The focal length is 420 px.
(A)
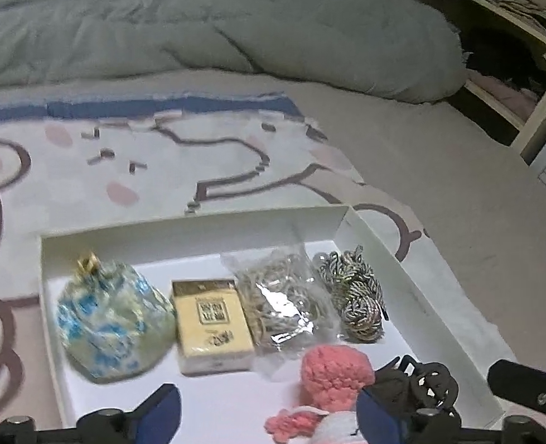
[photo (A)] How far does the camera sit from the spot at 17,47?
Somewhere near 21.7 in.
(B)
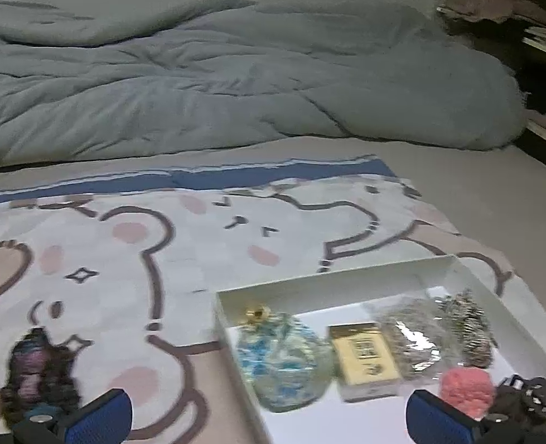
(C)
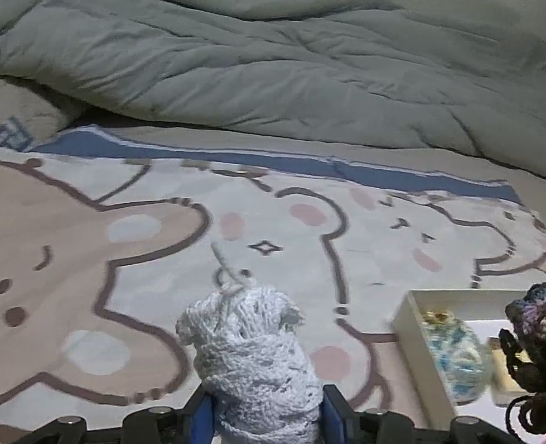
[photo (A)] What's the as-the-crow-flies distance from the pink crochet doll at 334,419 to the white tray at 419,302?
Looks like 6.7 in.
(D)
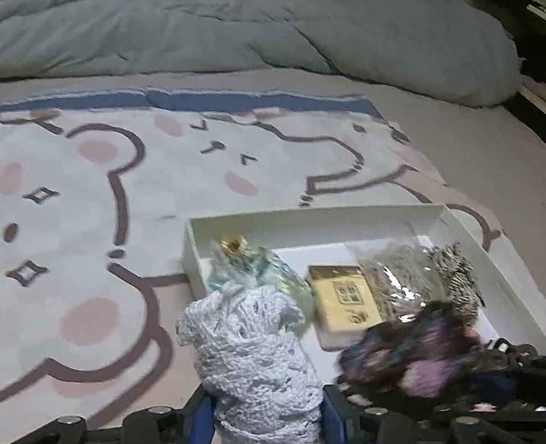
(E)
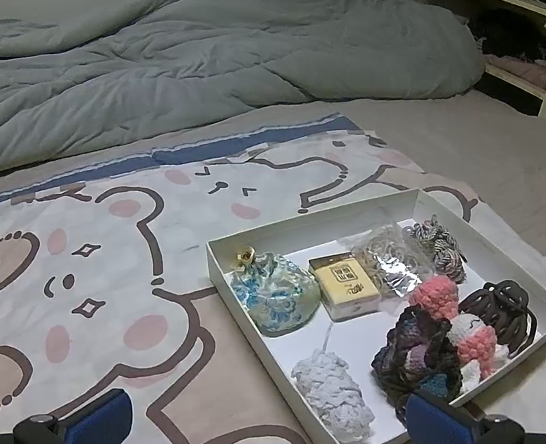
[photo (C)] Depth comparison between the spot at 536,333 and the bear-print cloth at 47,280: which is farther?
The bear-print cloth at 47,280 is deeper.
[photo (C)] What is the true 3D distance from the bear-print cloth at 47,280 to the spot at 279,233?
Approximately 10.8 in.
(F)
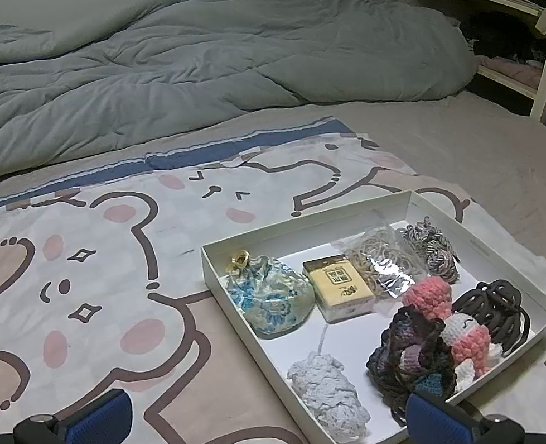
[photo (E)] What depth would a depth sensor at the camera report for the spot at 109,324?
Its depth is about 15.5 in.
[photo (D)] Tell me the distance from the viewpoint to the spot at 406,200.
Around 21.2 in.
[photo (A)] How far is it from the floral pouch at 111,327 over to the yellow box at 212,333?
The distance is about 2.9 in.
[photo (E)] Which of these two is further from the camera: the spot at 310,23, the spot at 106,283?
The spot at 310,23 is more distant.
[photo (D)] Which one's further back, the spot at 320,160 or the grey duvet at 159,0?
The grey duvet at 159,0.
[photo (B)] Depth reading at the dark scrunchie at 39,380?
10.2 in or so.
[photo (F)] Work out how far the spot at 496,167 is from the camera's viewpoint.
It's roughly 32.4 in from the lens.
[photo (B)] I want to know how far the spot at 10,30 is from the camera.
Roughly 29.4 in.
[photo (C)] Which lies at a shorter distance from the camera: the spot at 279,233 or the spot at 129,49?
I'd say the spot at 279,233.
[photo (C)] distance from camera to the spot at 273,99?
Roughly 29.4 in.
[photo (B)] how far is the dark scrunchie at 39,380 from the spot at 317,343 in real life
My estimate is 9.7 in.
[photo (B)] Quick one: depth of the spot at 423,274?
Roughly 19.5 in from the viewpoint.
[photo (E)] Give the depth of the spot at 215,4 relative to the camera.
It's 41.9 in away.
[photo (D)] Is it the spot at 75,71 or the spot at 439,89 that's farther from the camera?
My answer is the spot at 439,89.
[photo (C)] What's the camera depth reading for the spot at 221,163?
The spot at 221,163 sits about 23.0 in away.
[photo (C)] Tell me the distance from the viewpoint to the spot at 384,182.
26.8 in.
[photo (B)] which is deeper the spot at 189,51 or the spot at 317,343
the spot at 189,51
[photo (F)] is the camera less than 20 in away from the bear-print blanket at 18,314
yes
